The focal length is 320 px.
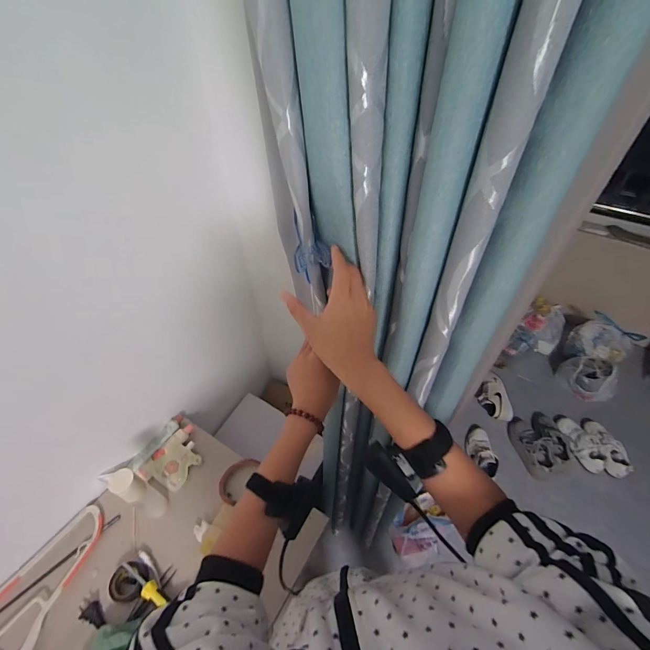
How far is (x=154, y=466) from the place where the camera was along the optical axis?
0.697 m

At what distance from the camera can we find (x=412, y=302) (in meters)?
0.351

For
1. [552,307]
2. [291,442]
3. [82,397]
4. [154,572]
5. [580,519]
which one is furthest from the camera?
[552,307]

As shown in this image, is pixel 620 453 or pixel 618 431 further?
pixel 618 431

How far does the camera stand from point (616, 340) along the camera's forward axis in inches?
61.87

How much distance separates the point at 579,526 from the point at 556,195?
157.9 centimetres

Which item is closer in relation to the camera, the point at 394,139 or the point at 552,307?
the point at 394,139

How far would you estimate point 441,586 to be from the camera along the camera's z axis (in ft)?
0.925

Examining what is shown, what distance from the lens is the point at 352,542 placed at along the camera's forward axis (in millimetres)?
1214

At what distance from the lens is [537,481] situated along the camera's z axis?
133.6 centimetres

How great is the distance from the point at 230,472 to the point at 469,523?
504mm

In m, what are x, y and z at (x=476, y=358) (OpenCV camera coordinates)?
(0.191, 0.042, 0.407)

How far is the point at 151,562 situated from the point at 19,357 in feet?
1.554

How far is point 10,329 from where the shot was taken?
0.588 meters

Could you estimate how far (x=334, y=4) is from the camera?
234 millimetres

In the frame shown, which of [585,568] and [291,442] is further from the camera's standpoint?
[291,442]

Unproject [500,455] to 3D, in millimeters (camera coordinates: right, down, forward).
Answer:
(791, 586, 1456)

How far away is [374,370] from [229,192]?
50.7 cm

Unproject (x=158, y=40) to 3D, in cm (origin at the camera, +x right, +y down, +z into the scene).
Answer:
(-23.6, -40.4, 45.9)

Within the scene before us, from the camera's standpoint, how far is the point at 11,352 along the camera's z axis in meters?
0.625

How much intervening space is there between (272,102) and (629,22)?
0.254m

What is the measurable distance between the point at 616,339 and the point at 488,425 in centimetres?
75.5

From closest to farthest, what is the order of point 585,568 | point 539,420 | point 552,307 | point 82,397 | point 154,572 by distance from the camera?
point 585,568 → point 154,572 → point 82,397 → point 539,420 → point 552,307
